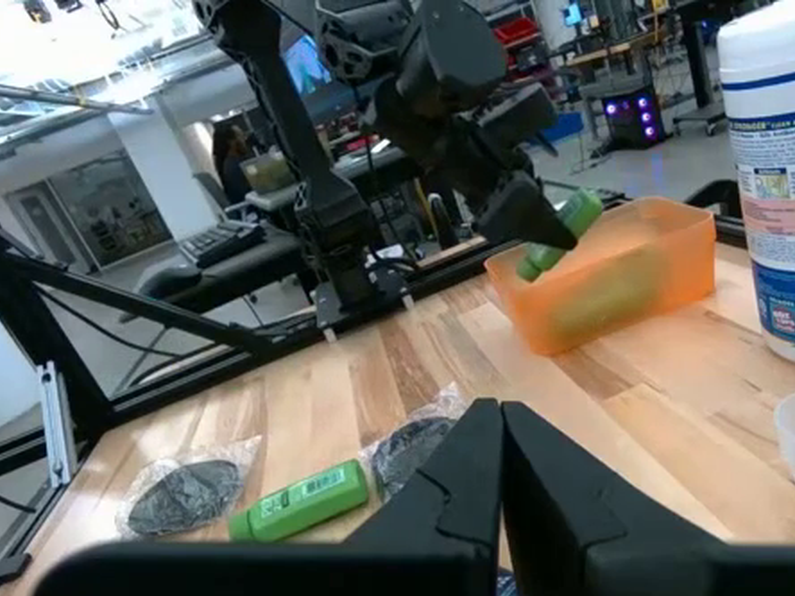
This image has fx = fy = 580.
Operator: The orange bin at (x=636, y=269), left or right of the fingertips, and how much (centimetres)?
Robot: right 14.6
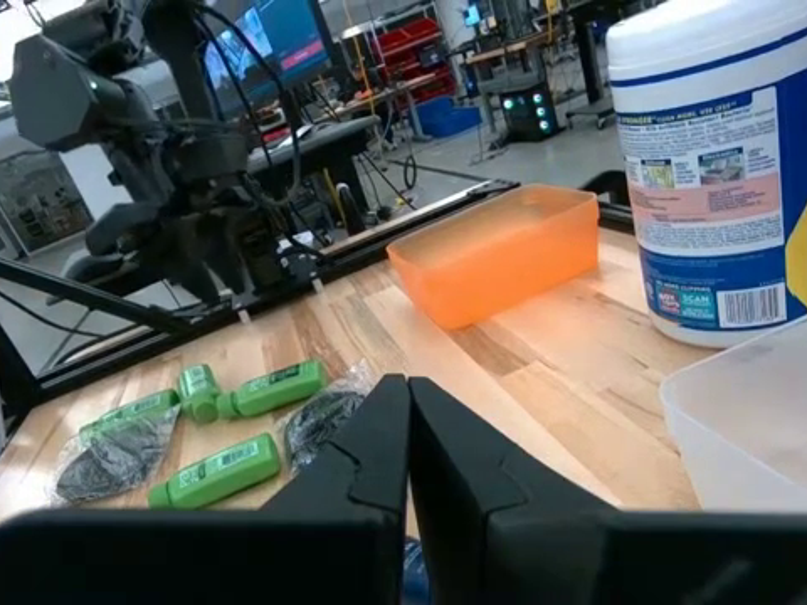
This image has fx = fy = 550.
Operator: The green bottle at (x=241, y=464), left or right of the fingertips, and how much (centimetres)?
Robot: left 9.3
